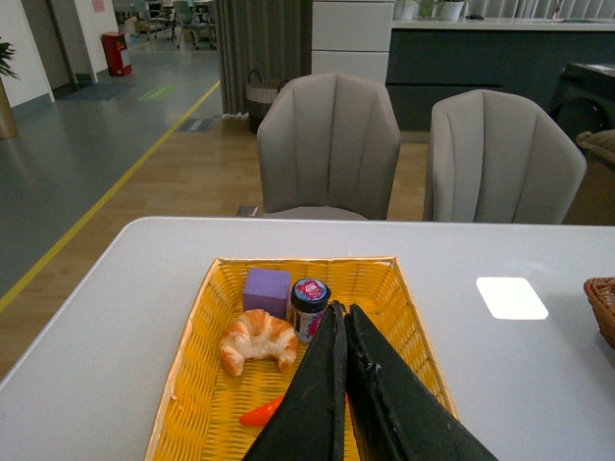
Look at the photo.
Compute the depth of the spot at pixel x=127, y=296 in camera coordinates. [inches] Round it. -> Close to 24 in.
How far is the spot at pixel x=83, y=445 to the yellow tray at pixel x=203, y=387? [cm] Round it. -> 13 cm or so.
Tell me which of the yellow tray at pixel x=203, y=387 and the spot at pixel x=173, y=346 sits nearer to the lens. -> The yellow tray at pixel x=203, y=387.
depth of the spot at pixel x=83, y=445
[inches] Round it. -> Close to 16 in.
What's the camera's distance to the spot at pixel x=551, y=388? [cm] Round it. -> 48 cm from the camera.
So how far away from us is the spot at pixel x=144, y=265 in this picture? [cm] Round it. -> Its depth is about 69 cm.
